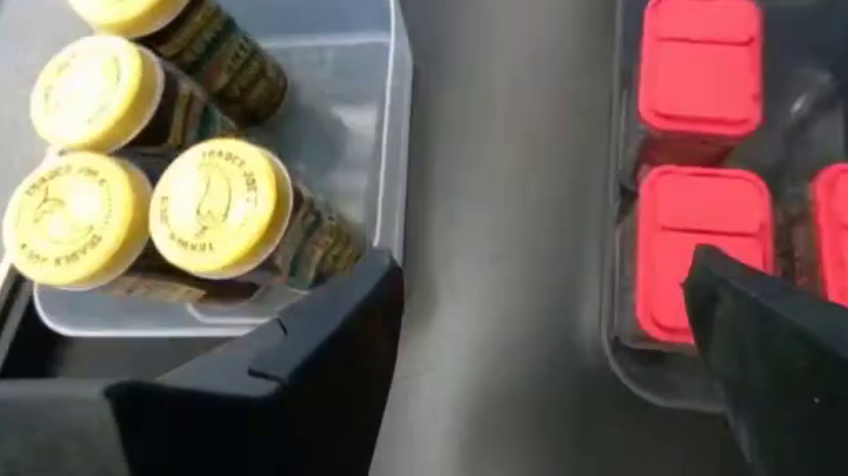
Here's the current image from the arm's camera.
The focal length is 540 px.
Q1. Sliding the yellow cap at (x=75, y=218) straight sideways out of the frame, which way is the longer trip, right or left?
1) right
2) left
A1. 1)

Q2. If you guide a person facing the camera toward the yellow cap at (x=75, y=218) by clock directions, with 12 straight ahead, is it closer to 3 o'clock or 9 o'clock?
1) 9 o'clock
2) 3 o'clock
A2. 2)

